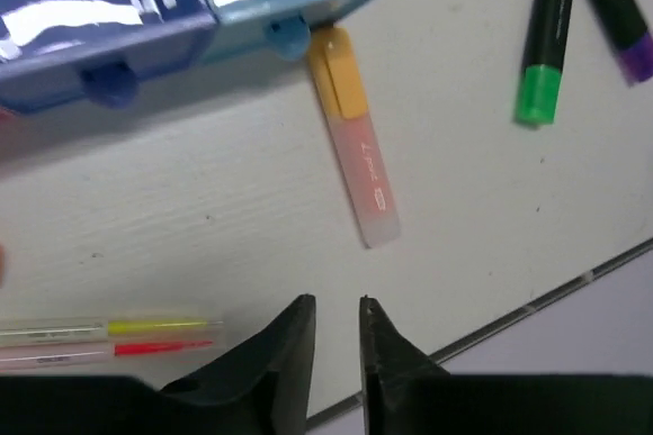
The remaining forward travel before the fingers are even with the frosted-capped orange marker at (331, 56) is 13.4 cm.
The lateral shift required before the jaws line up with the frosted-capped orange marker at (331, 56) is 0.6 cm left.
